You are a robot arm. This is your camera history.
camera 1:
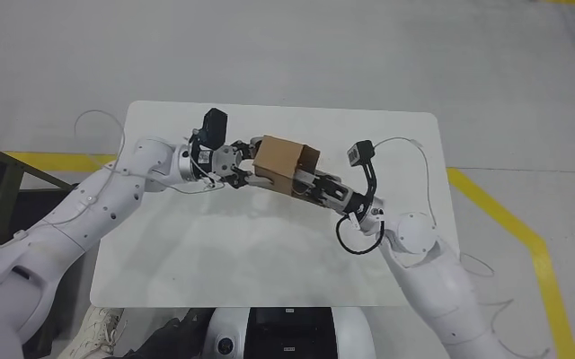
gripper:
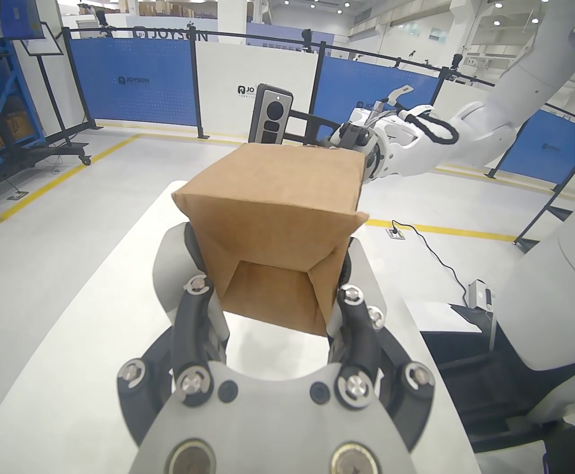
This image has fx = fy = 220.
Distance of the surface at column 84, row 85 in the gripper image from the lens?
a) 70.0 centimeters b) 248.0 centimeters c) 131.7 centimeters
b) 248.0 centimeters
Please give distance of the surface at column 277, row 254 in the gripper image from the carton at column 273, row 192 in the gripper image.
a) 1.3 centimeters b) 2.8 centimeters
b) 2.8 centimeters
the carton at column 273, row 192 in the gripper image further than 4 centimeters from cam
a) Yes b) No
a) Yes
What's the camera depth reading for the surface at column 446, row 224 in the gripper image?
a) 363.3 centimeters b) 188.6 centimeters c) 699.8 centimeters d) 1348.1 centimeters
b) 188.6 centimeters
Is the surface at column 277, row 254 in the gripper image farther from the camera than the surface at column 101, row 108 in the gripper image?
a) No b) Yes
a) No
